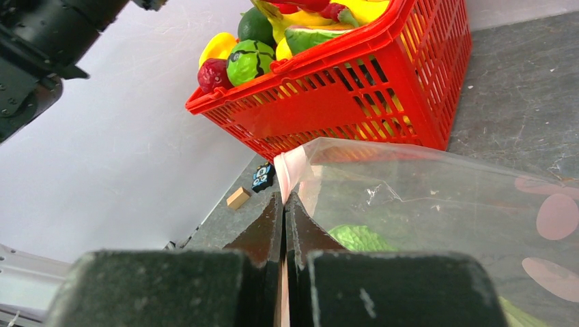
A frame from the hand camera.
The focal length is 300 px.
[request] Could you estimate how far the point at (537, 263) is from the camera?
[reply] I'd estimate 0.278 m.
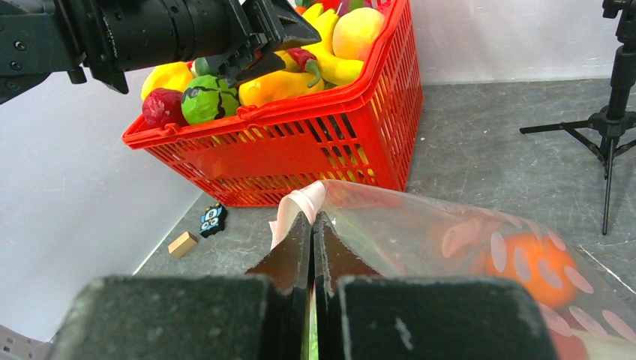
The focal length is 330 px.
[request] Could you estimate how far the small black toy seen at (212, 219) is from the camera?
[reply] I'd estimate 0.656 m.
